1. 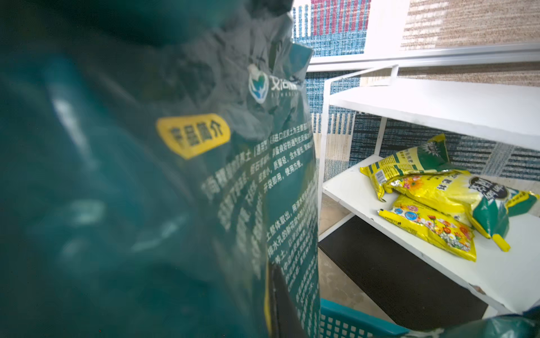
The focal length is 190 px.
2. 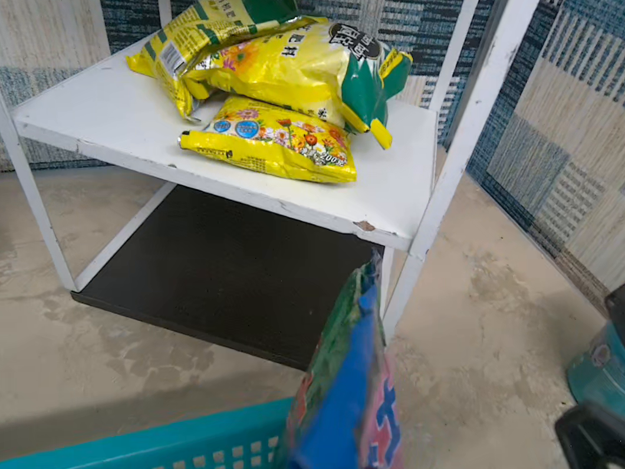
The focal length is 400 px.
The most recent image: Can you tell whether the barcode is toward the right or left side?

left

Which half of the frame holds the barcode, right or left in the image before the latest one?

right

